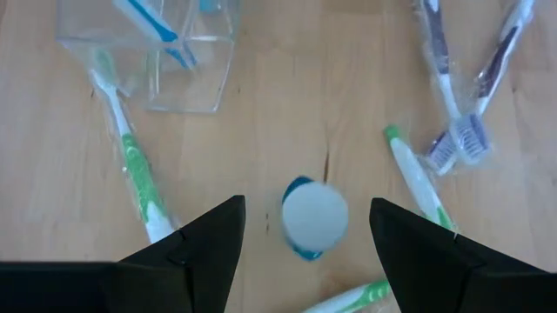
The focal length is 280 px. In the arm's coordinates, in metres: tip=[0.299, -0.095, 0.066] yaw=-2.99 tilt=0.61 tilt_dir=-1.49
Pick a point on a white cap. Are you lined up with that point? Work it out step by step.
White cap: at (314, 216)
Where the gripper would land if lowered vertically: (307, 208)
Error right in the image ≈ 0.000 m
Error up in the image ≈ -0.004 m
Image right, in the arm's axes = (cos(yaw), sin(yaw)) = (cos(-2.99), sin(-2.99)) = (-0.989, -0.151)
Image up, in the arm's axes = (-sin(yaw), cos(yaw)) = (0.151, -0.989)
Move = error right × image right + error up × image up = 0.000 × (-0.989, -0.151) + (-0.004) × (0.151, -0.989) = (-0.001, 0.004) m
New position = tip + move = (0.299, -0.095) + (-0.001, 0.004) = (0.298, -0.091) m
Distance to move = √((-0.001)² + 0.004²) = 0.004 m
Lined up (within 0.02 m)? 0.004 < 0.02, so yes
